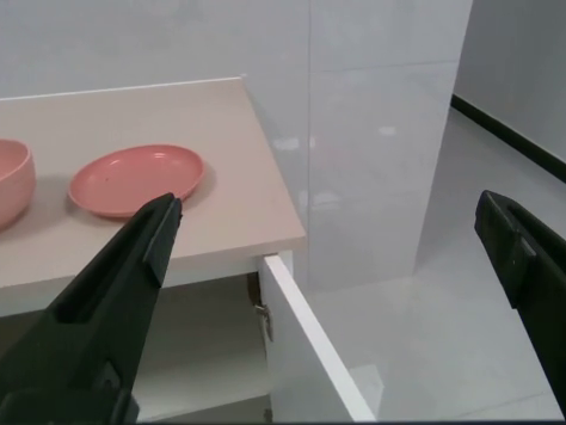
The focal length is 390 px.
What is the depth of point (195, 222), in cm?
45.1
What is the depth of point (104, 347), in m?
0.08
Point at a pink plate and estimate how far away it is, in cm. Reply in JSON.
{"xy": [146, 171], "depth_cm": 54.0}
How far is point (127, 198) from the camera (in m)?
0.49
